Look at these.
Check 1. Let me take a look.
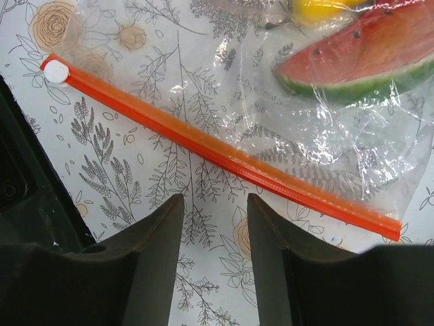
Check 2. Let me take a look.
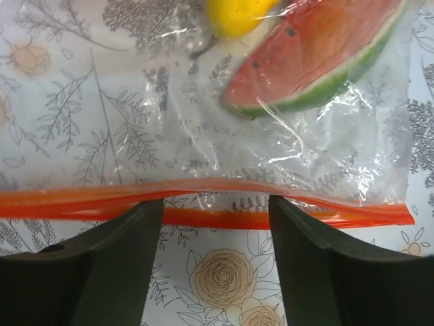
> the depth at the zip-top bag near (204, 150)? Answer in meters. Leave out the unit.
0.16
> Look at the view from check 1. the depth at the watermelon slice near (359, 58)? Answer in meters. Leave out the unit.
0.19
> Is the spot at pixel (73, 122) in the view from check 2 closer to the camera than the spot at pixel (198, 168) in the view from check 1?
Yes
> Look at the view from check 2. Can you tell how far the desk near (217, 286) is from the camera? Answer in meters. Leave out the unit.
0.17
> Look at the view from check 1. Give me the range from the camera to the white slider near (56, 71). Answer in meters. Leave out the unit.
0.18
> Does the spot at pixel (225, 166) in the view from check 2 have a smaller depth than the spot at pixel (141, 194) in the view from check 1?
Yes
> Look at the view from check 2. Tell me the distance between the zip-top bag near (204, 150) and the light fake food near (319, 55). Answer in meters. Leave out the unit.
0.10
